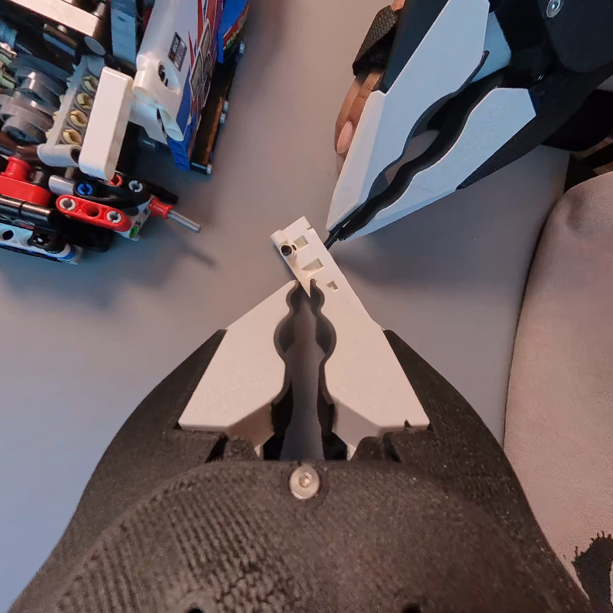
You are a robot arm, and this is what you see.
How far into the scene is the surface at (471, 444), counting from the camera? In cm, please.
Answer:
6.0
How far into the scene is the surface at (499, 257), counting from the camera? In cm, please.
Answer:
20.8
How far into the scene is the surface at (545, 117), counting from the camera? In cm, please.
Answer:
11.8
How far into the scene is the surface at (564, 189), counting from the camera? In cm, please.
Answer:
24.1
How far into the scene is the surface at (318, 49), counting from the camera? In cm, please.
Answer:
17.4
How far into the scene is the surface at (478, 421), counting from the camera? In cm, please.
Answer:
6.6
